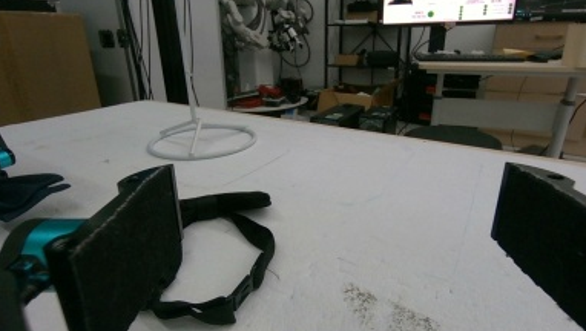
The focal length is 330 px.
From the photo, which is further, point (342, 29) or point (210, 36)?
point (342, 29)

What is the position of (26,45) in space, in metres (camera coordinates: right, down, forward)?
(-1.176, -0.533, 1.489)

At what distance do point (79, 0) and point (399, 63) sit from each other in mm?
2313

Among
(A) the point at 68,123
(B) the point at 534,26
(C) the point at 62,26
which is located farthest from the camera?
(B) the point at 534,26

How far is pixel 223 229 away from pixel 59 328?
0.354 feet

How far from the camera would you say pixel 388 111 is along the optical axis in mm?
1874

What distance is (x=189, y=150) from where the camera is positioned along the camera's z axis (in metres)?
0.39

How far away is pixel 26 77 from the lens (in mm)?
1510

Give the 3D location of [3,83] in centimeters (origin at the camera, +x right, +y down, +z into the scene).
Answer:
(-123.5, -35.1, 144.3)

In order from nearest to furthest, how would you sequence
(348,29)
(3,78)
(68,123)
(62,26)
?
(68,123) < (3,78) < (62,26) < (348,29)

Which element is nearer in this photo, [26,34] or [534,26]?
[26,34]

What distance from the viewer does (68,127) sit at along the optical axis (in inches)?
20.84

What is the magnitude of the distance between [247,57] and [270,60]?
28.4 centimetres

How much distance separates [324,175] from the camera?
331 millimetres

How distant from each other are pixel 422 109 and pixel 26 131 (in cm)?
271.8

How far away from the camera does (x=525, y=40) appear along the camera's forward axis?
200.6 centimetres

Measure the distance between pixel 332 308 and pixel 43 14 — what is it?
1937mm

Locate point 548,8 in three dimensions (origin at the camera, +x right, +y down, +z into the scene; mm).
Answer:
(1119, -689, 1417)

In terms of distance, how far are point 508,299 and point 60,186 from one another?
315 millimetres

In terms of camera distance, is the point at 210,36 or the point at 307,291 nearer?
the point at 307,291

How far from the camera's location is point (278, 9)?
9.546ft

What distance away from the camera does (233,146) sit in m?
0.42

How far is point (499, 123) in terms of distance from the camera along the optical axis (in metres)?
1.68
